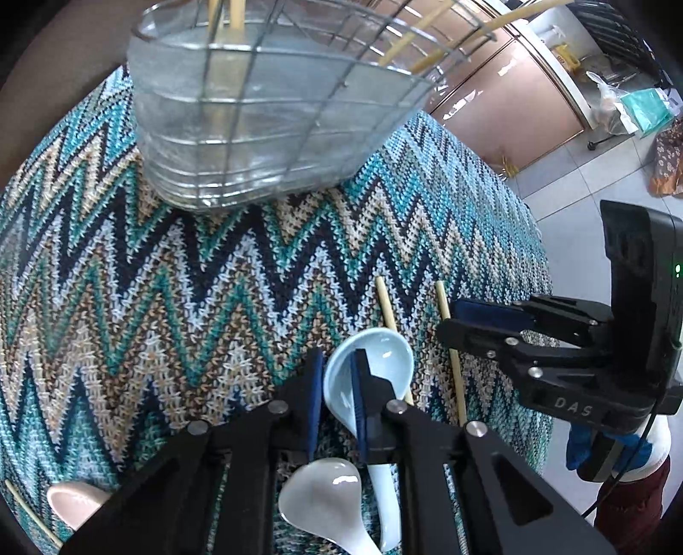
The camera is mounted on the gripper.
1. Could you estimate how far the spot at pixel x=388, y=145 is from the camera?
Roughly 8.2 inches
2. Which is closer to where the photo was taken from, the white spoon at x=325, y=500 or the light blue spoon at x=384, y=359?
The white spoon
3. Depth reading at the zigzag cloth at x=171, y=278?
Roughly 4.1 inches
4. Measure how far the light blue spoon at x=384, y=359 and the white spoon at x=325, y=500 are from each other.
Roughly 3.0 inches
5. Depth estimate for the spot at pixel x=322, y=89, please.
Roughly 2.7 inches
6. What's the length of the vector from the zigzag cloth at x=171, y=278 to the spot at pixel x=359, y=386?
Roughly 3.8 inches
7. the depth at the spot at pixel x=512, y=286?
Roughly 9.3 inches
